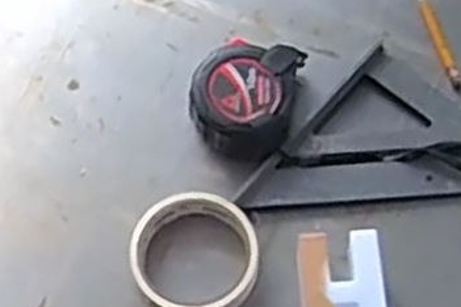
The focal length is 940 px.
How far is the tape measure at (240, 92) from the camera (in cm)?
71.6
